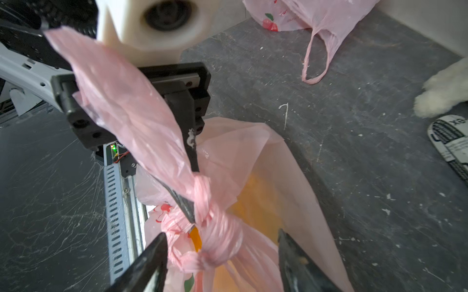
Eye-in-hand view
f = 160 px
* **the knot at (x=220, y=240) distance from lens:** 10 centimetres
